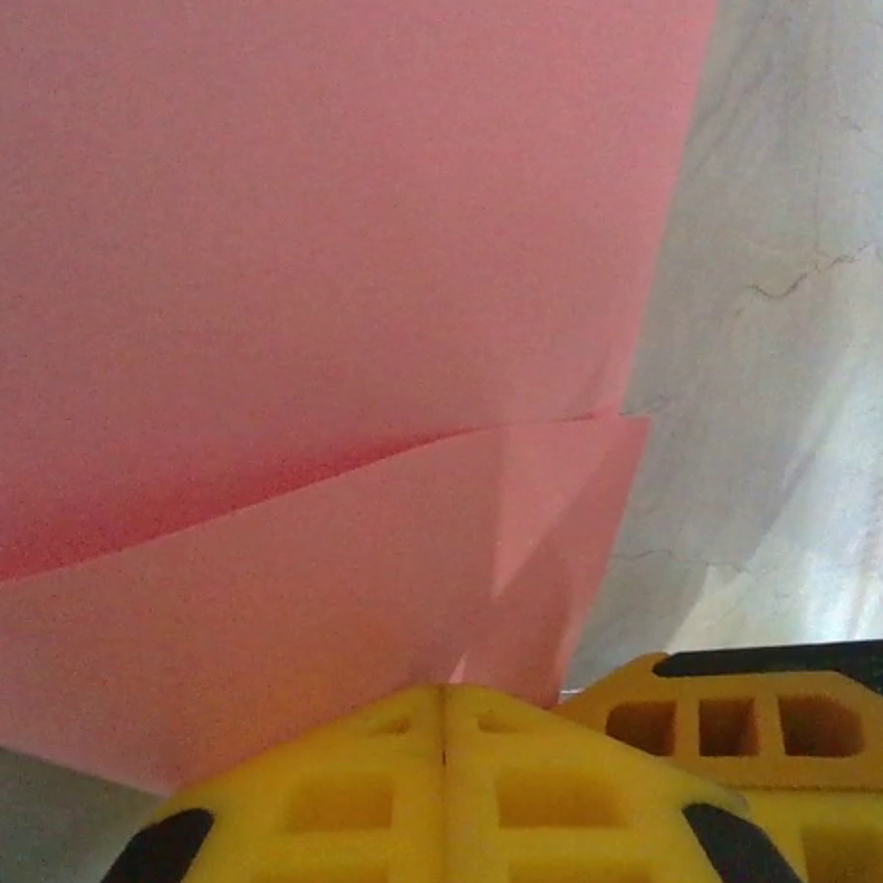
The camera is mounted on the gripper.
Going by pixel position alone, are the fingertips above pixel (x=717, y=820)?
Yes.
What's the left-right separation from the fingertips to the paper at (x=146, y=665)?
Looks like 0.024 metres left.
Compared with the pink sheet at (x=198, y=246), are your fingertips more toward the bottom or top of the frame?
The fingertips are nearer the bottom of the frame than the pink sheet at (x=198, y=246).
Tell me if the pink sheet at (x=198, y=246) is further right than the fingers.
no
